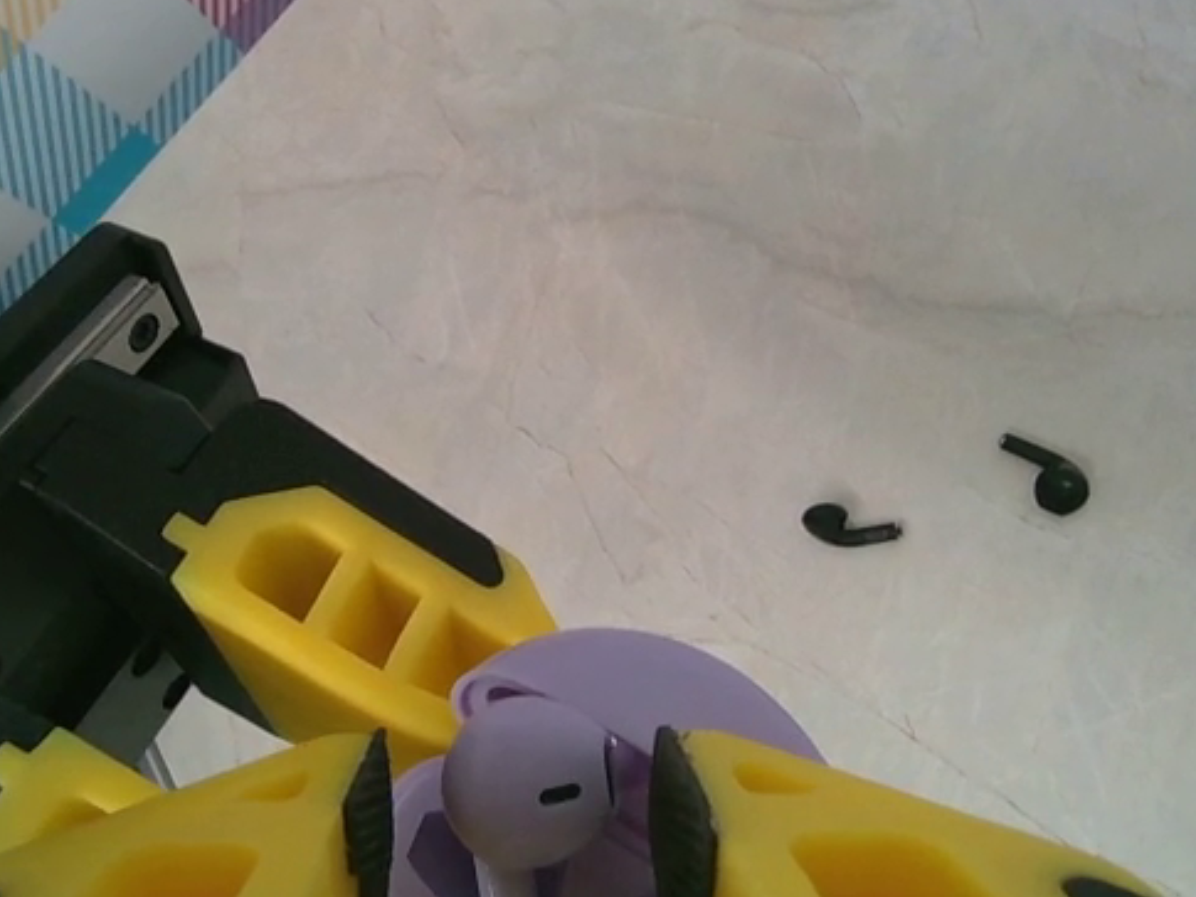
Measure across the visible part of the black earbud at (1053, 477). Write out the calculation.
Real span ≈ 2.7 cm
Opposite edges: (1030, 441), (1076, 512)
Apparent span = √((1076 - 1030)² + (512 - 441)²) = 85 px
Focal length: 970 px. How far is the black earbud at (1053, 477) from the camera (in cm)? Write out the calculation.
Distance from the camera = focal length × real span / apparent span = 970 × 2.7 / 85 = 30.8 cm
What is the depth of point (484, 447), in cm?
42.5
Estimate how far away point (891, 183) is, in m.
0.38
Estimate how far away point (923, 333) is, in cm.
35.5
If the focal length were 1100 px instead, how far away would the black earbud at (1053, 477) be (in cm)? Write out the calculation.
Distance from the camera = focal length × real span / apparent span = 1100 × 2.7 / 85 = 34.9 cm
